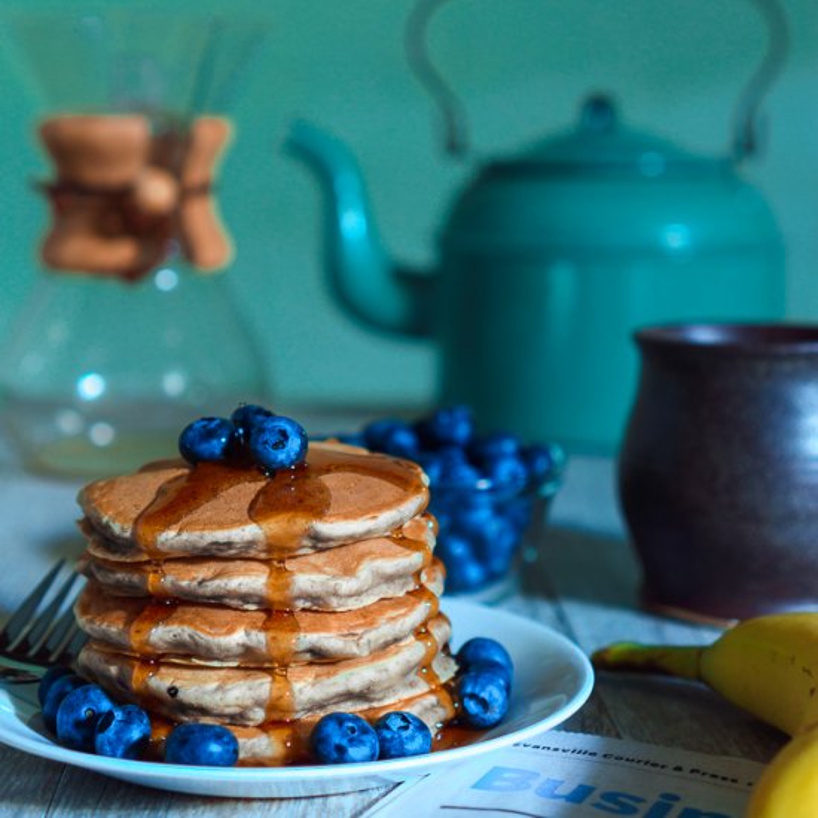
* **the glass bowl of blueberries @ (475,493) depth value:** 68 cm
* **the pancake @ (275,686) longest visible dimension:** 9 cm
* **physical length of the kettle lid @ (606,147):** 10 cm
